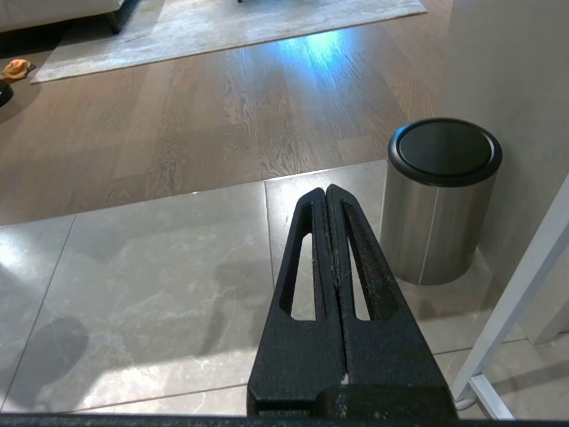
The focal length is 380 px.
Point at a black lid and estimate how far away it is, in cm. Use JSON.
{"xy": [446, 150], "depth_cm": 70.0}
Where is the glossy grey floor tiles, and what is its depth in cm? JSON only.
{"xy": [151, 279], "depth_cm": 94.6}
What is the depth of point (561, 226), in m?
0.332
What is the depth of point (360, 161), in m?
1.135
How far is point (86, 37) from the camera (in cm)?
202.0
